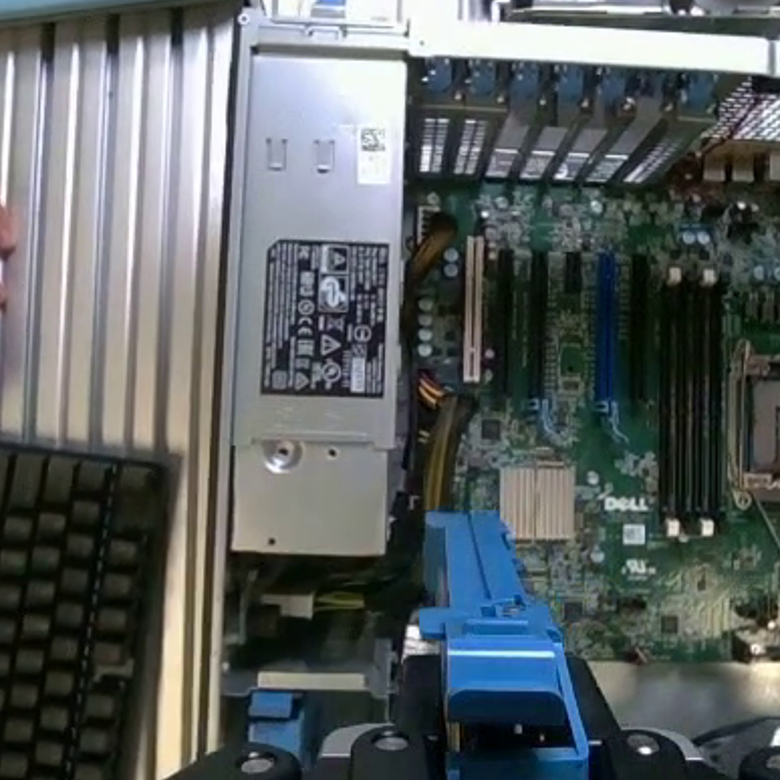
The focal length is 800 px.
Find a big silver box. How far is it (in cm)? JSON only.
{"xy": [311, 454], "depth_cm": 32.8}
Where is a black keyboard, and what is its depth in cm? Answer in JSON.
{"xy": [25, 662], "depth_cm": 44.5}
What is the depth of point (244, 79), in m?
0.33
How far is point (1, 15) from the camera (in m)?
0.48
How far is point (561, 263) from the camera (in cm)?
48.9
